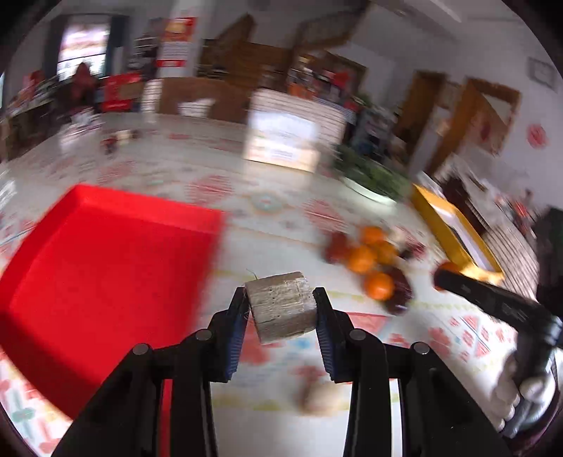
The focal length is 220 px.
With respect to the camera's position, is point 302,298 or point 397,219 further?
point 397,219

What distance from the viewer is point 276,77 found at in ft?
9.138

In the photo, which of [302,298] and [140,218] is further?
[140,218]

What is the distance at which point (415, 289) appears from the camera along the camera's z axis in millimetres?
269

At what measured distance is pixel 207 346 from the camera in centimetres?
7.0

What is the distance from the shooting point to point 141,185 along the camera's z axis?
0.903 ft

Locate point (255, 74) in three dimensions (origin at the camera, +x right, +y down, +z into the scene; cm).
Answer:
(-43.4, -279.6, 294.5)

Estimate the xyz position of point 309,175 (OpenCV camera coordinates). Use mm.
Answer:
(60, -129, 442)

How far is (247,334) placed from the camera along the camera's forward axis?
171 millimetres

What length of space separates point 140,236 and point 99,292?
82 mm

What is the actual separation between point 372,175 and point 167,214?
0.413m

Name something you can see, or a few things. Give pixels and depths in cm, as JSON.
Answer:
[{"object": "pale sugarcane chunk", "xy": [281, 307], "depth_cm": 9.6}, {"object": "red tray", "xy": [98, 267], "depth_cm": 16.1}]

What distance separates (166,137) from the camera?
0.432 metres

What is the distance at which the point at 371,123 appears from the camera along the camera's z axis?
3.337 m

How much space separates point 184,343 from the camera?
0.069 meters

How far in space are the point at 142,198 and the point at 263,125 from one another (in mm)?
291

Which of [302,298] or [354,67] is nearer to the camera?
[302,298]

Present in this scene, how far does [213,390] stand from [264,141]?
40.0 cm
